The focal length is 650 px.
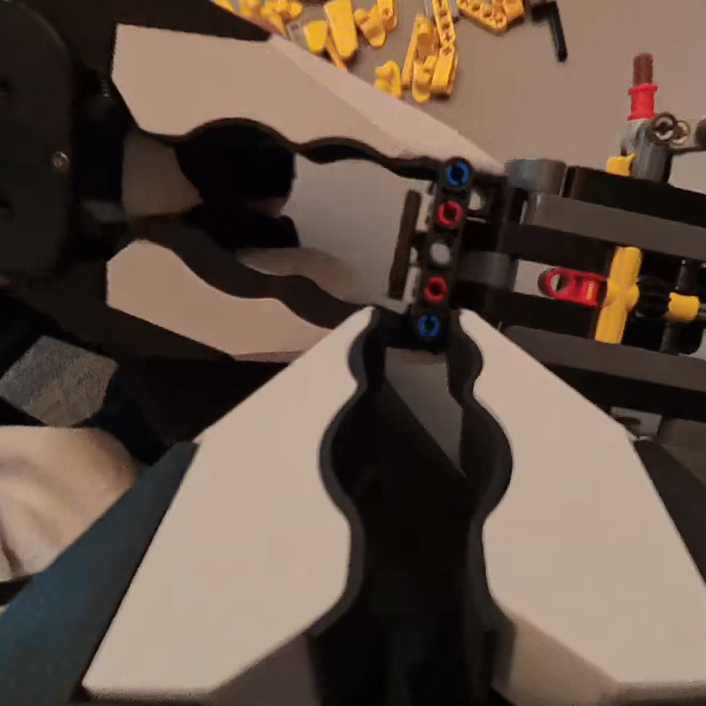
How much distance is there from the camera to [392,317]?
0.150m

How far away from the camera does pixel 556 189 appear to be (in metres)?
0.148

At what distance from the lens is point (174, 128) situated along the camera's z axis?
169 millimetres

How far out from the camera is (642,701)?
5.8 centimetres

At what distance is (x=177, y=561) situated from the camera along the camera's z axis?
7.8cm

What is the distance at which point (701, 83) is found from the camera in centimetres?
26.7

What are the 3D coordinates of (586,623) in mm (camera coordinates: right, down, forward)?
(25, 29, 65)

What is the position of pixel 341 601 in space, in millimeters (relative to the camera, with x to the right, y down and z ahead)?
(-1, 28, 71)

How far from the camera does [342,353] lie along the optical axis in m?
0.116

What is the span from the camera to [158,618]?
7.1 cm

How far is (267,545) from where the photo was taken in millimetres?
79

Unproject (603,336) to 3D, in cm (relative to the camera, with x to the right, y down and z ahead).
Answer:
(6.2, -0.4, 15.2)
